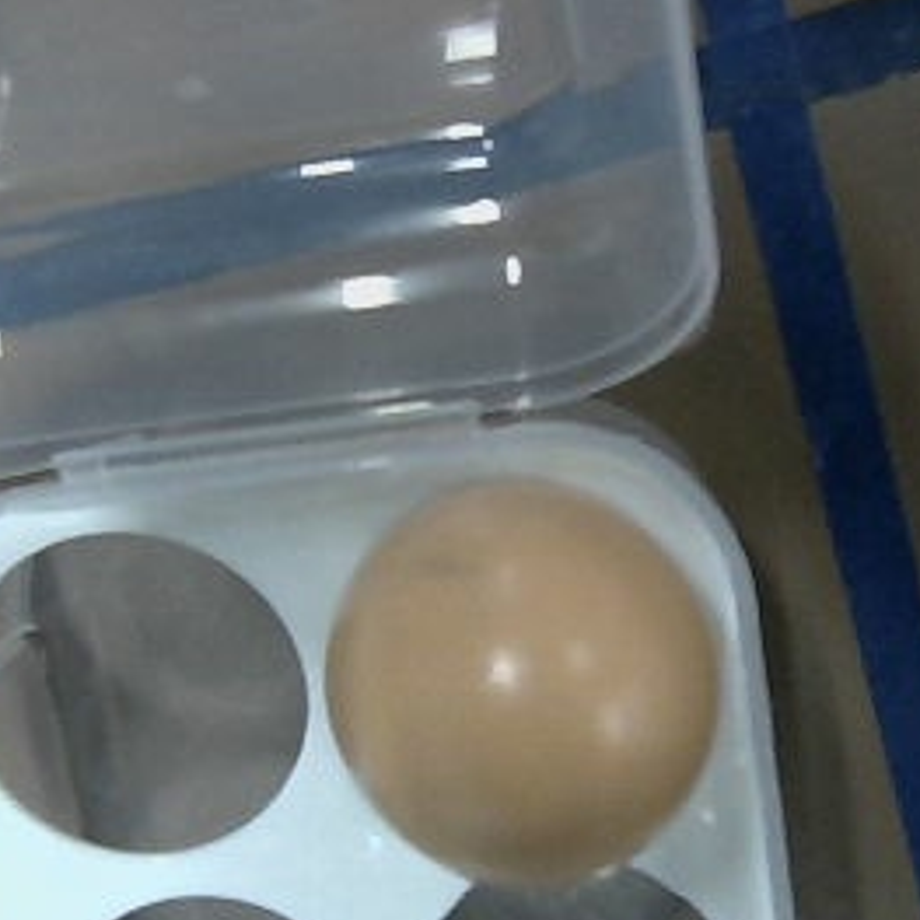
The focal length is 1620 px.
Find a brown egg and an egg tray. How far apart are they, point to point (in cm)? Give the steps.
Brown egg: at (526, 648), depth ≈ 16.1 cm
Egg tray: at (22, 897), depth ≈ 19.5 cm
Gap across the image ≈ 7.0 cm
Depth gap = 19.5 - 16.1 = 3.4 cm
Total distance = √(gap across the image² + depth gap²) = √(7.0² + 3.4²) = 7.8 cm
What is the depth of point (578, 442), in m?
0.182
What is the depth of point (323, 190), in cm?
20.3
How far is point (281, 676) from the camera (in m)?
0.211
